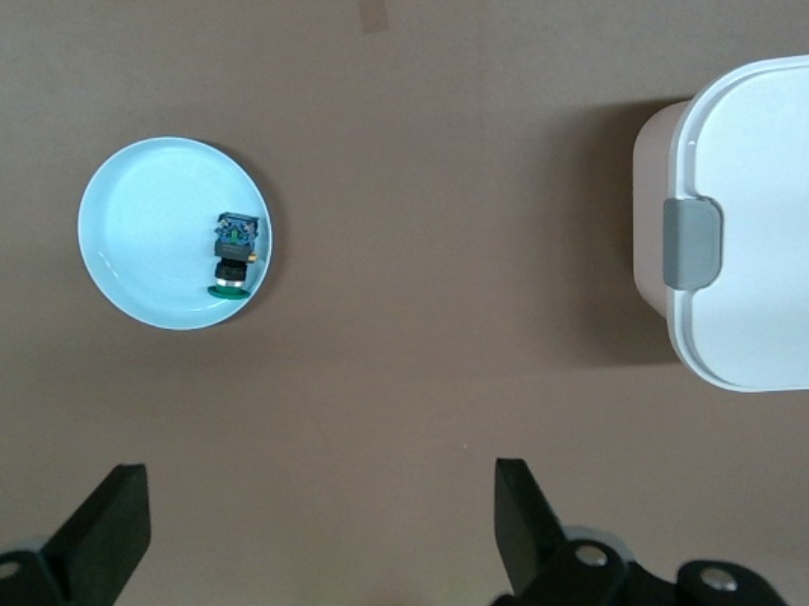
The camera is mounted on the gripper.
**Question:** Not the length, the width: how wide is the light blue plate located at (153,202) (cm)?
**Answer:** about 18.5 centimetres

**Question:** Find the depth of the light blue plate located at (153,202). Give it in cm.
**Answer:** about 56.7 centimetres

